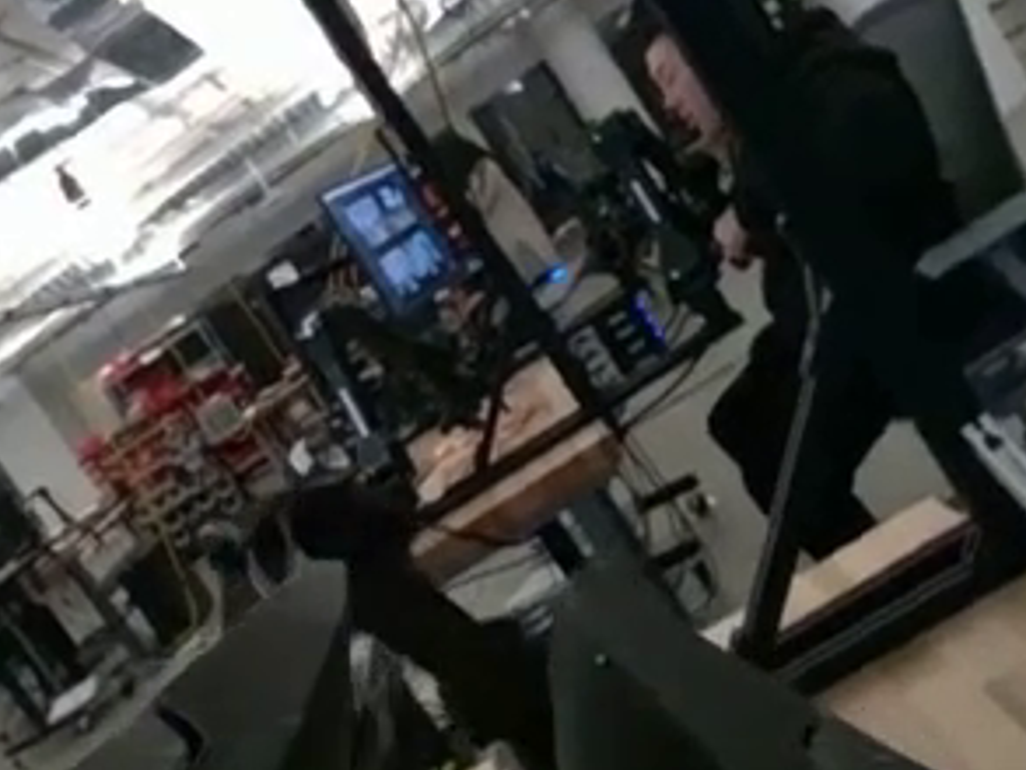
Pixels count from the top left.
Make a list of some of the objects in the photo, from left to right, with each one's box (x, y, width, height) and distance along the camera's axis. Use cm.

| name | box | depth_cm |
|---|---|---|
| computer monitor | [322, 164, 137, 151] | 326.3 |
| wooden workbench | [410, 360, 210, 221] | 226.9 |
| black metal frame | [732, 308, 126, 354] | 77.4 |

